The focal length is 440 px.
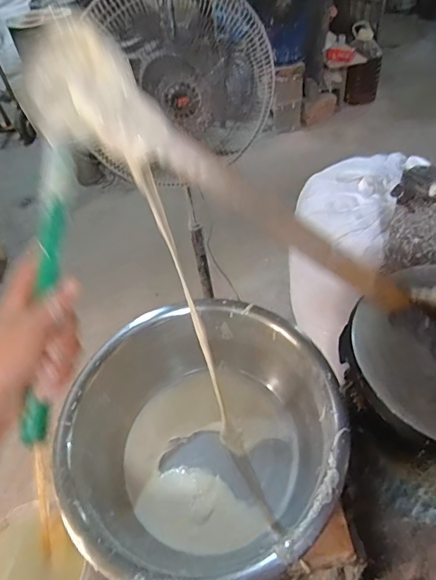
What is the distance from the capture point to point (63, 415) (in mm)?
829

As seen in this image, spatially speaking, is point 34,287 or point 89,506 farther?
point 89,506

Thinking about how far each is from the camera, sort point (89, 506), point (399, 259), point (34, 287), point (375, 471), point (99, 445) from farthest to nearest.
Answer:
point (399, 259) → point (375, 471) → point (99, 445) → point (89, 506) → point (34, 287)

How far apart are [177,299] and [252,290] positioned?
1.214ft

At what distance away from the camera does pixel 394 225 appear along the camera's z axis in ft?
3.987

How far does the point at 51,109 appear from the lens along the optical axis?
0.367 metres

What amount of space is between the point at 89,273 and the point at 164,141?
1873mm

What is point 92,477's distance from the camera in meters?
0.841

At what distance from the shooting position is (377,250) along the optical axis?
1.308 m

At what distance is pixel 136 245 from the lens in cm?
211.9

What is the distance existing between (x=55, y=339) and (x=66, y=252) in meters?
1.860

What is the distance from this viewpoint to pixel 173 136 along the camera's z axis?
34.8 centimetres

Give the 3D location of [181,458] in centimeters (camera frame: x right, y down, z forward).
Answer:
(-7.4, 34.2, 93.0)

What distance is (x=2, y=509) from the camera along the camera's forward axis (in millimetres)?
1644

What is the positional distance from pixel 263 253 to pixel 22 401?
182.4 cm

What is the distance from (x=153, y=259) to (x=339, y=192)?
1004mm

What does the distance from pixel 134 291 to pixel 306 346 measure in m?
1.440

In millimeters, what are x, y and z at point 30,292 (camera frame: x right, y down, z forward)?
(-149, 1, 354)

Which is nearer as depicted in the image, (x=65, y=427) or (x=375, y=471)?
(x=65, y=427)

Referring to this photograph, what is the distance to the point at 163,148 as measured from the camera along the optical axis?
1.127 feet

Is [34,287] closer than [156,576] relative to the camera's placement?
Yes

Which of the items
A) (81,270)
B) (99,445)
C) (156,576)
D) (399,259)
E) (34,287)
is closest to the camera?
(34,287)

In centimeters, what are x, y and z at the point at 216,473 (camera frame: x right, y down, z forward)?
(-0.2, 36.3, 90.9)
